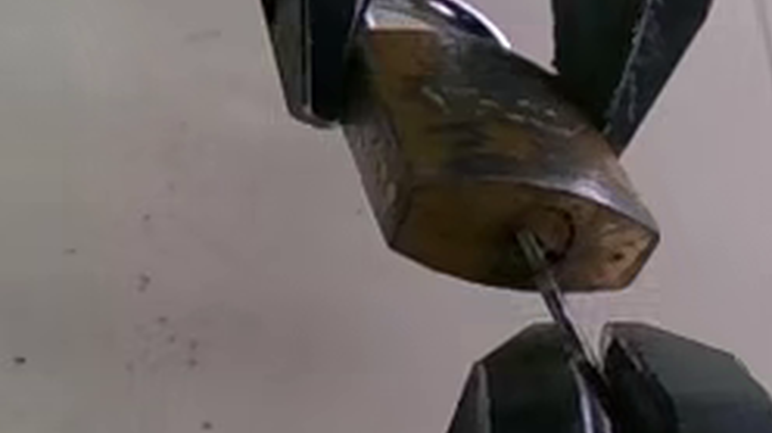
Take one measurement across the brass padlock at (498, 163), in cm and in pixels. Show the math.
Physical size ≈ 2.6 cm
Edge pixels: (346, 126), (639, 199)
Size in pixels = √((639 - 346)² + (199 - 126)²) = 302 px
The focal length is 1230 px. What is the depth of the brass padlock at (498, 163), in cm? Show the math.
Distance from the camera = focal length × physical size / size in pixels = 1230 × 2.6 / 302 = 10.6 cm
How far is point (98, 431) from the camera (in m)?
0.174
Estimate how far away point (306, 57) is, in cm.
10.5
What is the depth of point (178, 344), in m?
0.187
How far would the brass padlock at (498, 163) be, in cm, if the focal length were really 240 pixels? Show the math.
Distance from the camera = focal length × physical size / size in pixels = 240 × 2.6 / 302 = 2.1 cm
